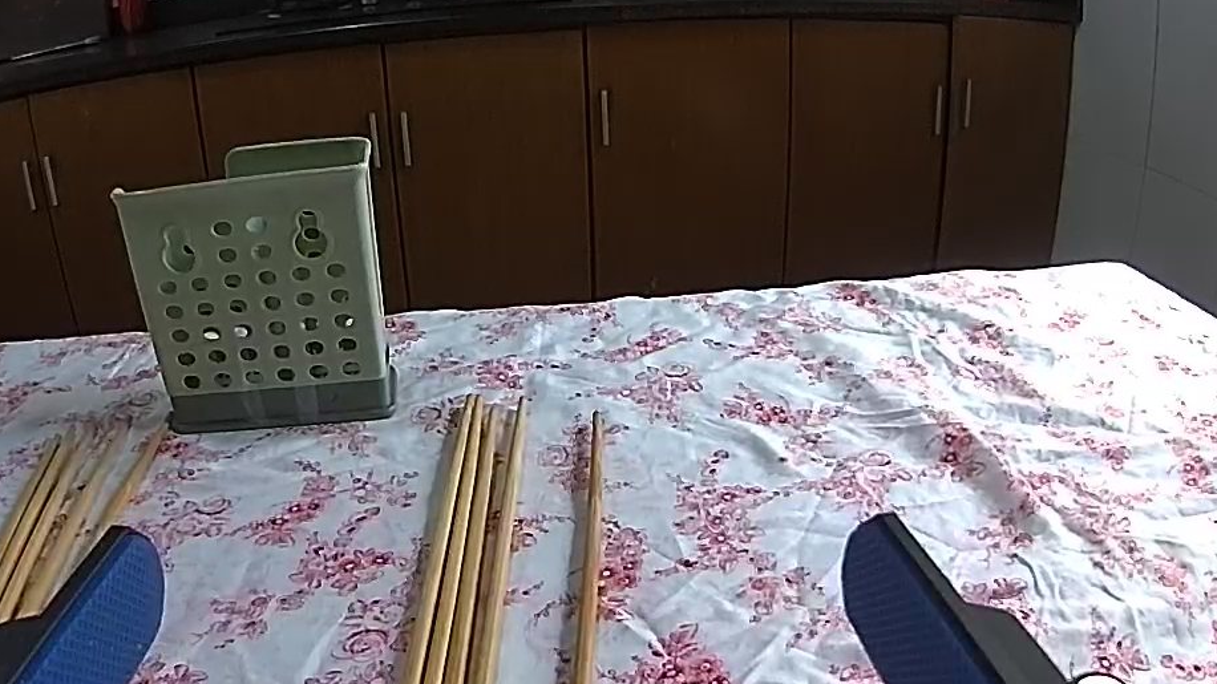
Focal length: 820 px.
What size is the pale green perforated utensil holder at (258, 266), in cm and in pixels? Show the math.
Real size ≈ 15.5 cm
Edge pixels: (239, 148), (267, 427)
Size in the image = sqrt((267 - 239)^2 + (427 - 148)^2) = 280 px
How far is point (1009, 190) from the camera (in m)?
1.62
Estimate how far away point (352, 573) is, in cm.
32.5
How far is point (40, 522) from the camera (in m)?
0.35
